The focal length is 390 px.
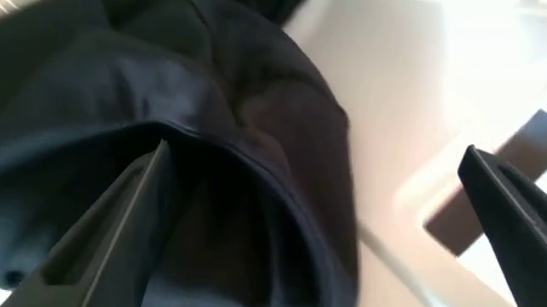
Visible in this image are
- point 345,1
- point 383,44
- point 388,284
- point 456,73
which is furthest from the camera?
point 345,1

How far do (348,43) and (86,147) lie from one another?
0.24 m

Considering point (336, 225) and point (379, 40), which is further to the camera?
point (379, 40)

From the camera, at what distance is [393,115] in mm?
230

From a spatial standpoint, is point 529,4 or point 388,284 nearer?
point 388,284

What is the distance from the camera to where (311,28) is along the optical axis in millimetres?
400

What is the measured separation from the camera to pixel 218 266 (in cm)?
15.7

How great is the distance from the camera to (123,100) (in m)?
0.15

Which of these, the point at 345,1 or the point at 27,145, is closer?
the point at 27,145

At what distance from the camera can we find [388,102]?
0.24 m

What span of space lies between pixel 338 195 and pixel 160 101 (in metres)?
0.09

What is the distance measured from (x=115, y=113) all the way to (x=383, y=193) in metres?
0.12

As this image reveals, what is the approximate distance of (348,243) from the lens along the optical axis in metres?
0.15

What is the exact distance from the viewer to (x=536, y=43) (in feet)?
0.77

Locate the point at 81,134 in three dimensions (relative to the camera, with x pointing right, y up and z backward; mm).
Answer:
(-71, 7, -150)

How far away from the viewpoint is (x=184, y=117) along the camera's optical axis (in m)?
0.15

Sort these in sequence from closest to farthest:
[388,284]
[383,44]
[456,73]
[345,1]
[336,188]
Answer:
[388,284], [336,188], [456,73], [383,44], [345,1]

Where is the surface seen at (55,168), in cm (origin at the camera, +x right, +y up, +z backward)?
(-8.7, -0.6, -15.9)

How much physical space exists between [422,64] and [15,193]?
228 millimetres

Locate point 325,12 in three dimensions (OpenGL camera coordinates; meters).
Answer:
(0.052, 0.138, -0.394)

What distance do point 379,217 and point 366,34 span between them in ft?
0.63

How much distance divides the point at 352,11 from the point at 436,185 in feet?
0.72

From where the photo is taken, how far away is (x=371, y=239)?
0.17 metres
